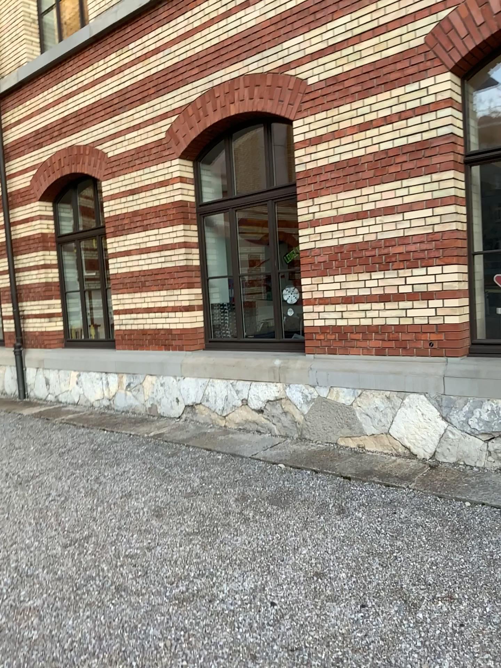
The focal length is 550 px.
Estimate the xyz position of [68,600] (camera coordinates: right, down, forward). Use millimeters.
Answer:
(-988, 1489, 3020)

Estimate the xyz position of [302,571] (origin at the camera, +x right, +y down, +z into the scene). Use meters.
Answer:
(0.30, 1.37, 3.11)

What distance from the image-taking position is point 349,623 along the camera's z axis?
2.61m

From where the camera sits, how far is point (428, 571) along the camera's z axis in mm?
3010

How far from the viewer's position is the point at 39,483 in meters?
4.97

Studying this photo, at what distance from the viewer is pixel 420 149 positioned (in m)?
4.75

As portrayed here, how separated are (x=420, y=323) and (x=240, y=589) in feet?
9.15

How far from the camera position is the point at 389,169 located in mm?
4930

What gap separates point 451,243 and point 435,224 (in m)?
0.21

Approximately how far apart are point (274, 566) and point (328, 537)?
48cm

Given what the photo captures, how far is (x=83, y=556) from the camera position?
3.54m

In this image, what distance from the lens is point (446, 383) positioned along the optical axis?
4660 millimetres

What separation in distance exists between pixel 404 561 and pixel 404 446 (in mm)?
1839

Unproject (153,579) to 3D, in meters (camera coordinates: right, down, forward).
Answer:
(-0.54, 1.44, 3.17)

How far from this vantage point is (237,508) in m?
4.10

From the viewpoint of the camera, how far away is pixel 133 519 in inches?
159

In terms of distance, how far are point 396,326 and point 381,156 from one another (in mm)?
1531
